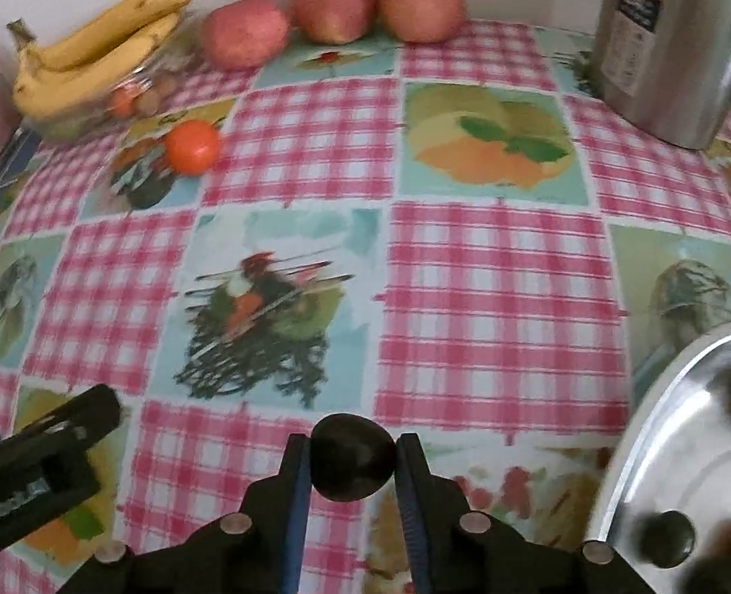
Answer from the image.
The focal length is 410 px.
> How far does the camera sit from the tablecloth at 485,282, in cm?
20.0
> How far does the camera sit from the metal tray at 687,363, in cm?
13.6
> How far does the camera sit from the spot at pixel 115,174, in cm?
28.0
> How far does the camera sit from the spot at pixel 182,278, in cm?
22.6
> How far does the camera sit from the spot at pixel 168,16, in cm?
29.4
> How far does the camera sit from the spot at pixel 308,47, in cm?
33.4
